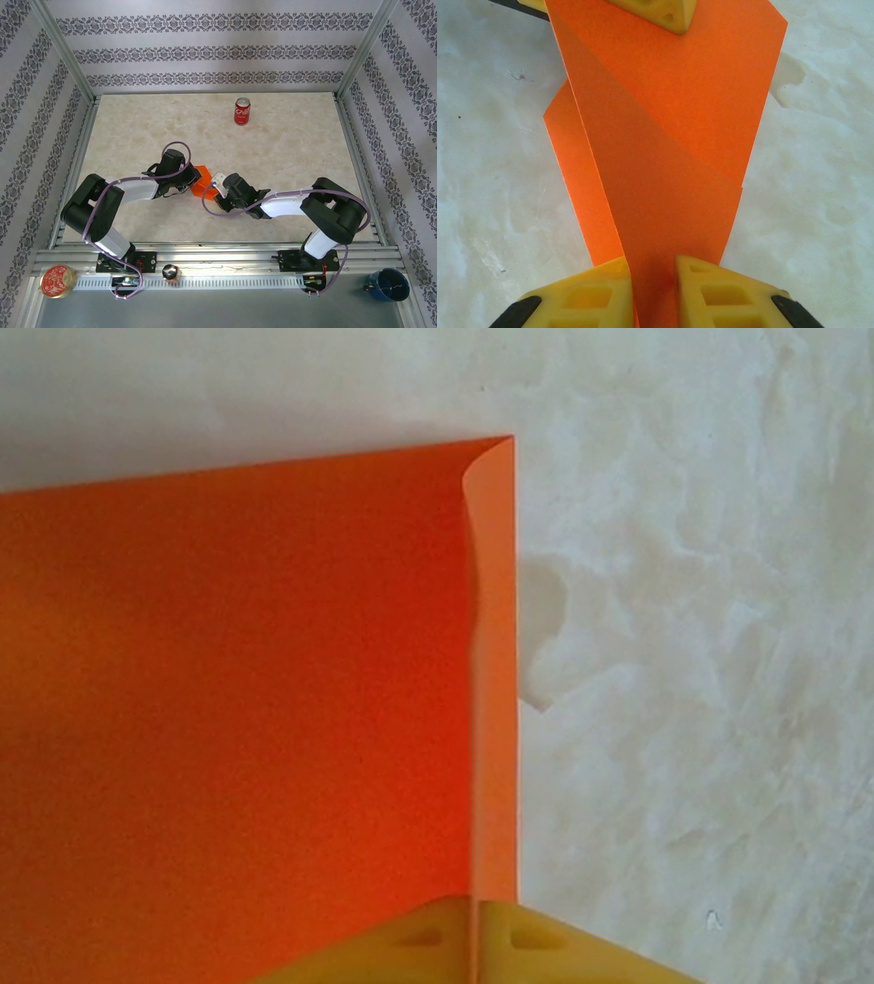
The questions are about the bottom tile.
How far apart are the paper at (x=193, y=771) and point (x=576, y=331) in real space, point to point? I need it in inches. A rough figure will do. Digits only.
4
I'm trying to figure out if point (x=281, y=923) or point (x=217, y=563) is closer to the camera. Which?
point (x=217, y=563)
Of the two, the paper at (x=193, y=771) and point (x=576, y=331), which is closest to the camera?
paper at (x=193, y=771)
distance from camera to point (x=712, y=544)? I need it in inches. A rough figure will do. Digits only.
7
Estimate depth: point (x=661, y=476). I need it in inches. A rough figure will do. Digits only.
6
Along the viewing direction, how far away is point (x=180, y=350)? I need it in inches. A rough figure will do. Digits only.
3
